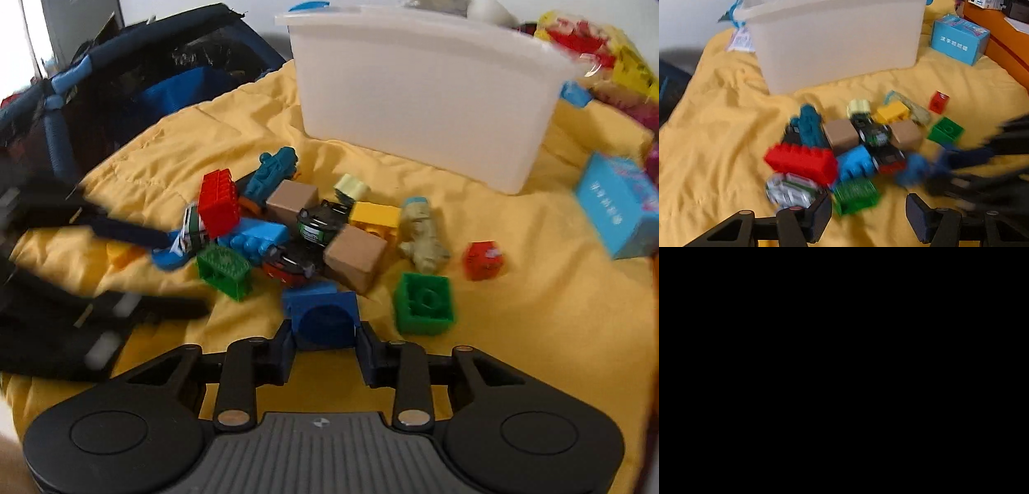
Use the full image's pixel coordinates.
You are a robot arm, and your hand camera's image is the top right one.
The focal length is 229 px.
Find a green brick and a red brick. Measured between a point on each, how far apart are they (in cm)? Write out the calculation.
Green brick: at (856, 195), depth: about 19.1 cm
Red brick: at (802, 163), depth: about 18.8 cm
Offset in the image plane: about 5.3 cm
Depth offset = 19.1 - 18.8 = 0.3 cm
Straight-line distance = sqrt(offset in the image plane^2 + depth offset^2) = sqrt(5.3^2 + 0.3^2) = 5.3 cm
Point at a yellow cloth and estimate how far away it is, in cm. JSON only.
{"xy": [715, 119], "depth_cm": 26.9}
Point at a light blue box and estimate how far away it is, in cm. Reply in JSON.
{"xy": [958, 39], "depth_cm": 37.5}
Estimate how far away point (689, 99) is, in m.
0.281
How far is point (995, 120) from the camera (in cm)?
28.2
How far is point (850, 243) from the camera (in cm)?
17.4
